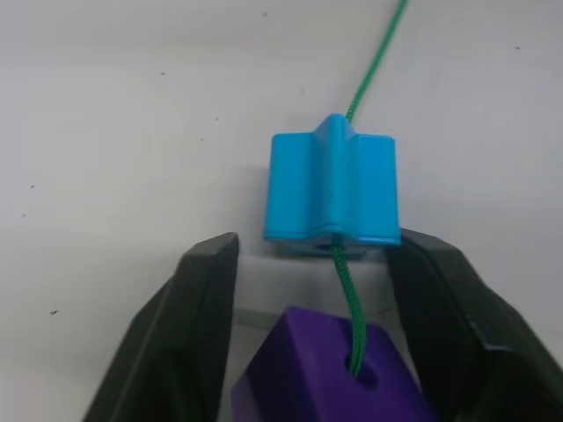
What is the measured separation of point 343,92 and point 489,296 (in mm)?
83

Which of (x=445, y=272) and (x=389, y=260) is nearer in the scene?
(x=445, y=272)

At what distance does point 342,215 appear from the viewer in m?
0.077

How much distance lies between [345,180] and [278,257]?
35mm

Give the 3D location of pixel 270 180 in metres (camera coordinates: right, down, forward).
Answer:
(-0.003, -0.008, 0.092)

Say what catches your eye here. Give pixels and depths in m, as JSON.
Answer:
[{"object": "purple block", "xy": [334, 374], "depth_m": 0.067}]

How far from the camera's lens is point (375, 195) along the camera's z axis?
0.084 meters

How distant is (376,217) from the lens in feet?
0.270

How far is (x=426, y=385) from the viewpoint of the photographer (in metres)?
0.073

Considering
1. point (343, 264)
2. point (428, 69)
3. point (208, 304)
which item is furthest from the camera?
point (428, 69)

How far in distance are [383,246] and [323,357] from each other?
0.030 meters

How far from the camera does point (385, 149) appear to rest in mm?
89

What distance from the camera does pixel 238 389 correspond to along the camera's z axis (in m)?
0.090

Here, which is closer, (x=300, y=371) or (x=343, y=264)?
(x=300, y=371)

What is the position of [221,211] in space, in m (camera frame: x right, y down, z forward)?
(-0.020, 0.001, 0.114)

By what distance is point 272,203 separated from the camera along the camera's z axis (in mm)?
89

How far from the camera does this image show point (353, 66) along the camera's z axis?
0.125m
